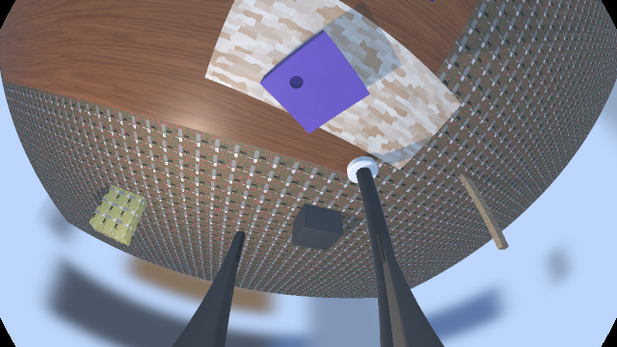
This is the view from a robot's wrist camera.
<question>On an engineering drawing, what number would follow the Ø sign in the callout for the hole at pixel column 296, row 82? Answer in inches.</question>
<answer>1.0</answer>
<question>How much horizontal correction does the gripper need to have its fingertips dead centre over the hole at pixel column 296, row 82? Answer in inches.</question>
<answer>0.9</answer>
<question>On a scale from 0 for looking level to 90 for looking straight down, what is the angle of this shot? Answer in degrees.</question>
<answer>47</answer>
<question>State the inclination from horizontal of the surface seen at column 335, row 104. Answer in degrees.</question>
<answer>0</answer>
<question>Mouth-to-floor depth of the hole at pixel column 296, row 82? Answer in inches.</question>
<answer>0.9</answer>
